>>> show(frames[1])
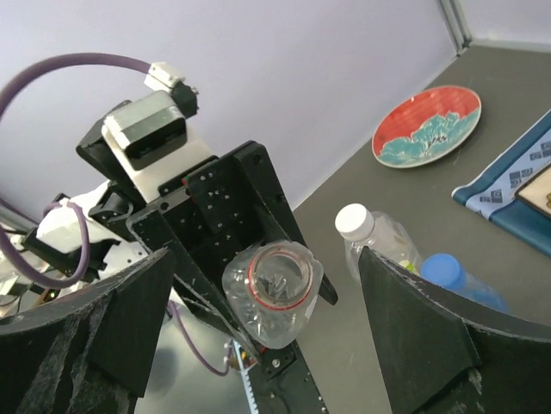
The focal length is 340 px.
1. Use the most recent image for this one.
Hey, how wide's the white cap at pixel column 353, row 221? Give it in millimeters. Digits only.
43
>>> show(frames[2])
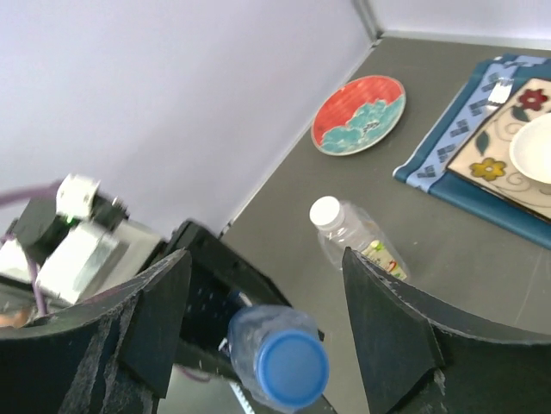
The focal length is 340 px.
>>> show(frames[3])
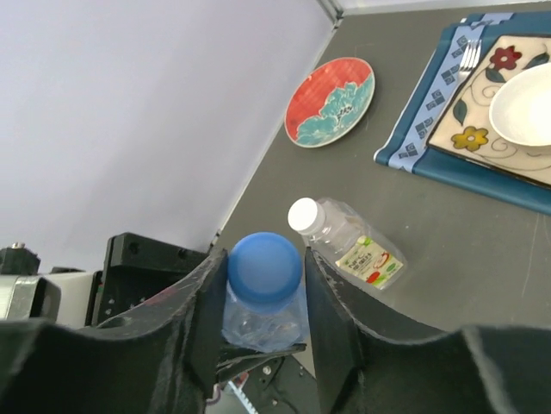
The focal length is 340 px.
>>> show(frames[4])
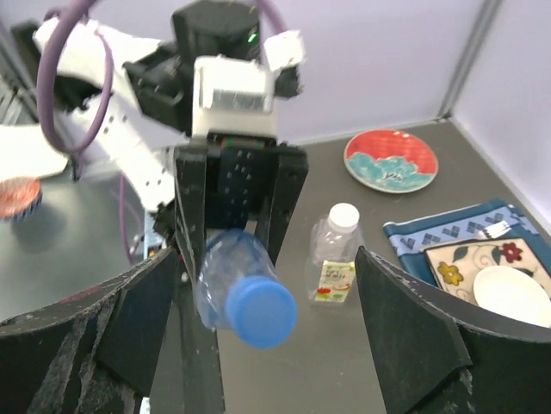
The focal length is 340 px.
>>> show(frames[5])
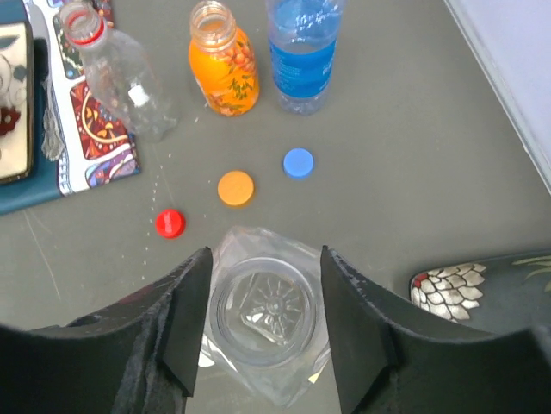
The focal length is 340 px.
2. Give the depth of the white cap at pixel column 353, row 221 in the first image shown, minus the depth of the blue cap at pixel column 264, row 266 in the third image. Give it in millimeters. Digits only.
231
